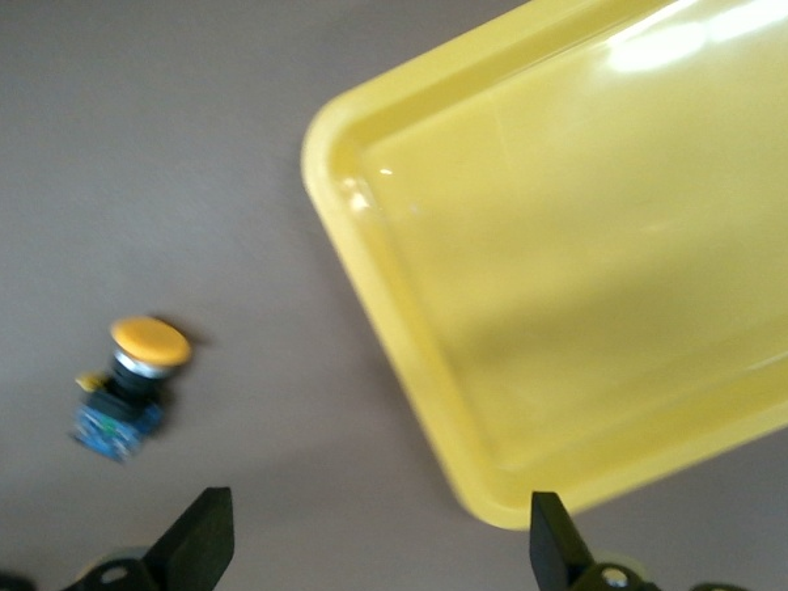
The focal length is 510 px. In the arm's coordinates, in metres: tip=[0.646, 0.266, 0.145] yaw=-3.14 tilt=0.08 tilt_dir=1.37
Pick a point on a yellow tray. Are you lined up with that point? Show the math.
Yellow tray: pixel (577, 203)
Going straight down, the gripper lands at: (401, 379)
Error right in the image ≈ 0.101 m
Error up in the image ≈ 0.097 m
Image right, in the arm's axes = (cos(yaw), sin(yaw)) = (cos(-3.14), sin(-3.14)) = (-1.000, -0.002)
Image up, in the arm's axes = (-sin(yaw), cos(yaw)) = (0.002, -1.000)
Move = error right · image right + error up · image up = 0.101 · (-1.000, -0.002) + 0.097 · (0.002, -1.000) = (-0.101, -0.097) m
New position = tip + move = (0.646, 0.266) + (-0.101, -0.097) = (0.545, 0.169) m
Length of the move = √((-0.101)² + (-0.097)²) = 0.140 m
Lined up (within 0.02 m)? 0.140 ≥ 0.02, so no
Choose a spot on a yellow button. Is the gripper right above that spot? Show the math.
Yellow button: pixel (147, 340)
Going straight down, the gripper lands at: (401, 379)
Error right in the image ≈ -0.144 m
Error up in the image ≈ 0.024 m
Image right, in the arm's axes = (cos(yaw), sin(yaw)) = (cos(-3.14), sin(-3.14)) = (-1.000, -0.002)
Image up, in the arm's axes = (-sin(yaw), cos(yaw)) = (0.002, -1.000)
Move = error right · image right + error up · image up = -0.144 · (-1.000, -0.002) + 0.024 · (0.002, -1.000) = (0.144, -0.024) m
New position = tip + move = (0.646, 0.266) + (0.144, -0.024) = (0.790, 0.242) m
Length of the move = √(0.144² + (-0.024)²) = 0.146 m
Lined up (within 0.02 m)? 0.146 ≥ 0.02, so no
